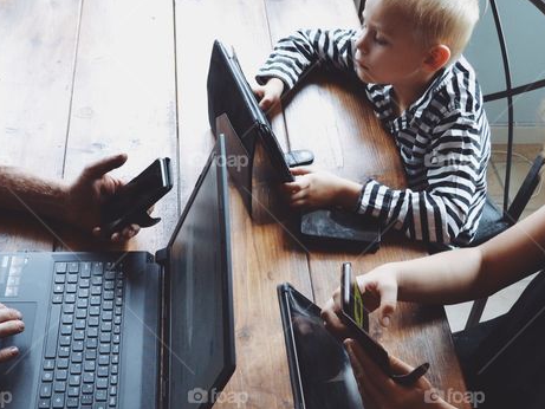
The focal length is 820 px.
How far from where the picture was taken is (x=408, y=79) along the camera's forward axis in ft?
5.45

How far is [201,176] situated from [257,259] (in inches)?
9.7

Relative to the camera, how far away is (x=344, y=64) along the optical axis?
1.74 m

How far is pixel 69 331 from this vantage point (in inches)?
46.8

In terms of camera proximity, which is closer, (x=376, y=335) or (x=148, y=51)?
(x=376, y=335)

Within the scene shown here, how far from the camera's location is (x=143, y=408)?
1103 mm

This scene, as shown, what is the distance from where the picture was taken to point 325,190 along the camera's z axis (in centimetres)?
143

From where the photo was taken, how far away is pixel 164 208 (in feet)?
4.60

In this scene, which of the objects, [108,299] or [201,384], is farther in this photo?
[108,299]

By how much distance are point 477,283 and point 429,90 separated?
40 centimetres

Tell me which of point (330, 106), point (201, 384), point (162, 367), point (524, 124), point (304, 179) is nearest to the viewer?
point (201, 384)

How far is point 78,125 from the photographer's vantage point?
157cm

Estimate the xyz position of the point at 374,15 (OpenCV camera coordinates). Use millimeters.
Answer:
(201, -376, 1652)

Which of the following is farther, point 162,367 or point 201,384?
point 162,367

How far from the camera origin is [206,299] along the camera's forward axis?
3.25 feet

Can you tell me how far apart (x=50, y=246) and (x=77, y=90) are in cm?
43

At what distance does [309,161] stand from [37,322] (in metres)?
0.58

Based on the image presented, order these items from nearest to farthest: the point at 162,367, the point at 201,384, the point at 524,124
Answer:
1. the point at 201,384
2. the point at 162,367
3. the point at 524,124

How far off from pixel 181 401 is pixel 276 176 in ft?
1.76

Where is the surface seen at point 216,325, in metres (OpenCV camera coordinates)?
(-0.06, 0.13, 0.90)

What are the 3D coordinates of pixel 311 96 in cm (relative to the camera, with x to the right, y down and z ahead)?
(8, -22, 171)

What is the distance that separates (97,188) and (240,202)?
0.85 ft

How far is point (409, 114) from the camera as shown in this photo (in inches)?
62.9
